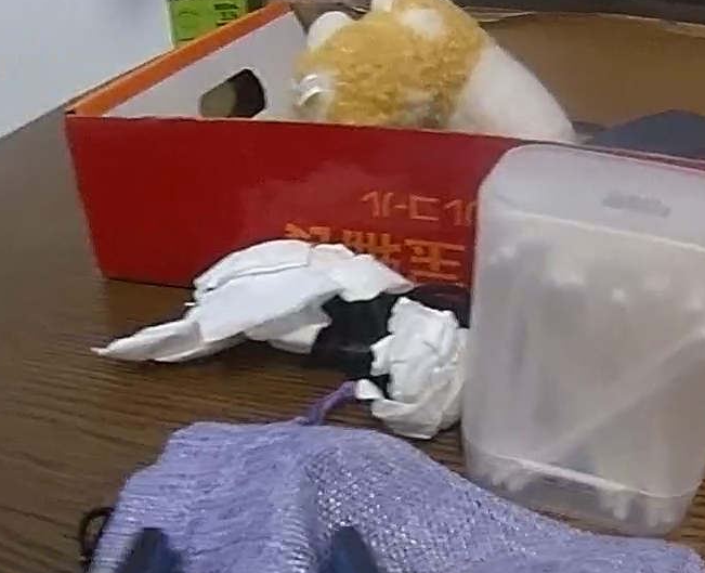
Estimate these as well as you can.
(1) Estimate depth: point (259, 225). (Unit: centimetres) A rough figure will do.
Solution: 28 centimetres, roughly.
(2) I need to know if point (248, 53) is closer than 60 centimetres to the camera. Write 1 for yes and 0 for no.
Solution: 1
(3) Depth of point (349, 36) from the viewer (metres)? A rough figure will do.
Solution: Estimated at 0.32 metres.
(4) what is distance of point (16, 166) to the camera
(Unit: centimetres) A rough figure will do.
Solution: 46 centimetres or so.
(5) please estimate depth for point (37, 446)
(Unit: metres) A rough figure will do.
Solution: Depth: 0.23 metres.
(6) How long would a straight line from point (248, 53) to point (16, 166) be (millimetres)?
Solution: Roughly 166 millimetres in a straight line.
